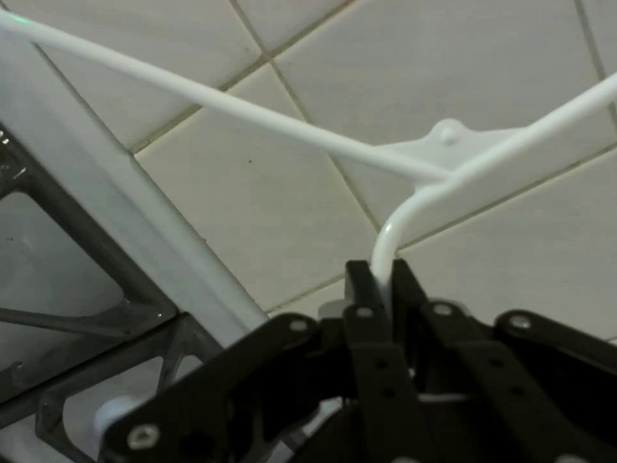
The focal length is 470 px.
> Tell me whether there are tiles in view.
Yes, there are tiles.
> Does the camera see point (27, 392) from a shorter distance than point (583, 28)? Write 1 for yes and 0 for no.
0
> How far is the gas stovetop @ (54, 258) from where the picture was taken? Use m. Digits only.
0.284
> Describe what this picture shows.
A black gripper holds the hook of a white plastic clothes hanger in front of pale tiles, with part of a stovetop with dark grates on the left.
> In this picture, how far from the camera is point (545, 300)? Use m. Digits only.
0.253
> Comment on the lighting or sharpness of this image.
The lighting is somewhat dim and the image is slightly soft and grainy.
